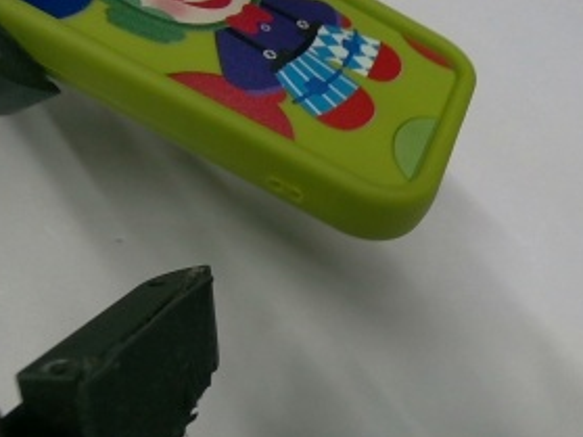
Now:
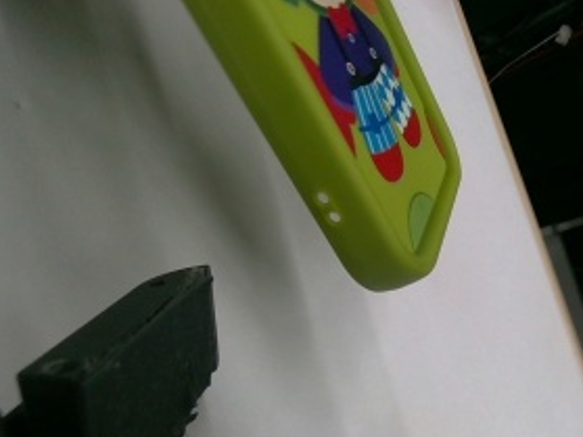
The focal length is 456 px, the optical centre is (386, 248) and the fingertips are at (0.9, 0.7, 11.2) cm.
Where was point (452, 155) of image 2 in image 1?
[459, 62]
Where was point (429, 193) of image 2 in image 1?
[427, 113]
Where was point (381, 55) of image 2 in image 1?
[316, 20]
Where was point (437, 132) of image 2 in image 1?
[431, 49]
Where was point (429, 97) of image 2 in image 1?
[404, 22]
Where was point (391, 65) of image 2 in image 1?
[336, 21]
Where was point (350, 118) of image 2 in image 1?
[277, 98]
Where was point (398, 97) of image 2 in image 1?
[352, 45]
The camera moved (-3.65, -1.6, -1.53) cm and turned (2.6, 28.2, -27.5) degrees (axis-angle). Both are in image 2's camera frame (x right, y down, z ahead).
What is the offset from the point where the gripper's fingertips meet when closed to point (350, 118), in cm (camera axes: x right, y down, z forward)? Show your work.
Match in image 1: (277, 98)
Lens distortion: small
With the camera's turn undone = (277, 98) rotated by (-2.6, -28.2, 27.5) degrees = (107, -12)
Parallax in x = 107 − 350 = -243 px
Pixels from centre = 107 − 386 = -279 px
Depth = (focal length × move right − pixels from centre × move ahead) ÷ parallax = (456 × (-3.65) − (-279) × (-1.53)) ÷ (-243) = (-1664.4 − 426.87) ÷ (-243) = -2091.27 ÷ (-243) = 8.6 cm
Right of the camera = (x − centre x) × depth ÷ focal length = (350 − 386) × 8.6 ÷ 456 = -0.7 cm
Down from the camera = (y − centre y) × depth ÷ focal length = (118 − 248) × 8.6 ÷ 456 = -2.5 cm
From the fingertips = (right, down, depth) − fingertips = (-0.7, -2.5, 8.6) − (0.9, 0.7, 11.2) = (-1.6, -3.2, -2.6) cm
Between the fingers? no
